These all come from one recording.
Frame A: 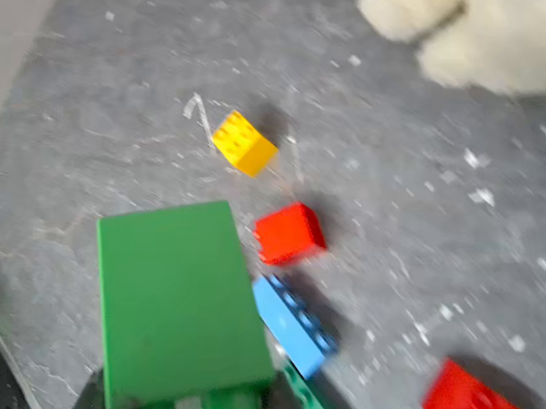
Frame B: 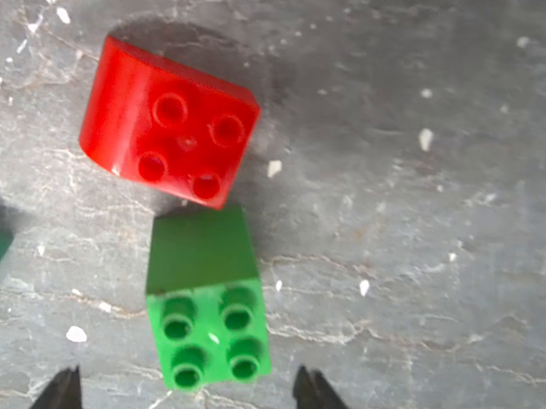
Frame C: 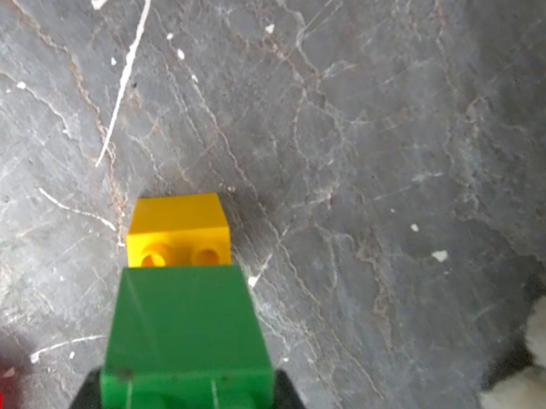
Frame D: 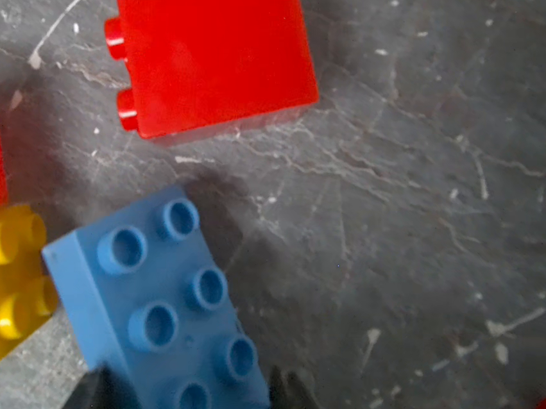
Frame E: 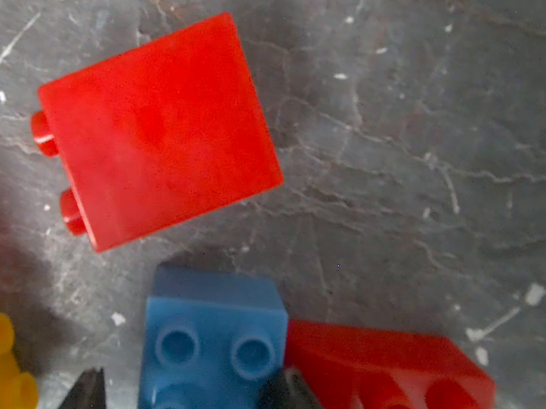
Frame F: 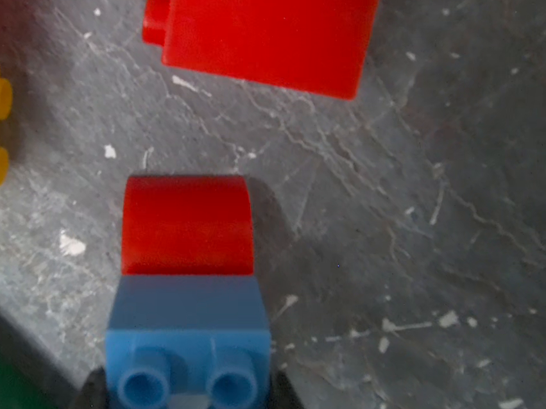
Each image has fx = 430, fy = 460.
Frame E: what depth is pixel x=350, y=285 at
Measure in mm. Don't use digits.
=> One hundred twenty-three millimetres
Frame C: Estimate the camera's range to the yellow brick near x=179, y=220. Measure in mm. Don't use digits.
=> One hundred thirty-six millimetres
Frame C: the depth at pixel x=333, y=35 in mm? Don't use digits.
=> One hundred sixty millimetres
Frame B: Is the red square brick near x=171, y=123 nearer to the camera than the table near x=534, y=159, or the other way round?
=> The red square brick
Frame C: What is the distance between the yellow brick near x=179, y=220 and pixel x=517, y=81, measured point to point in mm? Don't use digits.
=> One hundred forty millimetres
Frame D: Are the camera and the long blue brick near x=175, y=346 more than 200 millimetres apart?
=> No
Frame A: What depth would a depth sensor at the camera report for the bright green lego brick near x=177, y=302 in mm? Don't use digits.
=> Ninety millimetres
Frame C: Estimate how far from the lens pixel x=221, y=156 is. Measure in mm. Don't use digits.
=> One hundred sixty-three millimetres
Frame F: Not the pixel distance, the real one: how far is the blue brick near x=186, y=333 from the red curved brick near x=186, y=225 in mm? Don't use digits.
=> Twenty-six millimetres
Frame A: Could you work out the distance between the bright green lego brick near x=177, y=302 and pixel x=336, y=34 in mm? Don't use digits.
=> Three hundred twenty-eight millimetres
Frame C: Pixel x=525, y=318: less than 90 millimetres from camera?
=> No
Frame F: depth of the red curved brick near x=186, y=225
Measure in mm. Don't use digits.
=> One hundred one millimetres
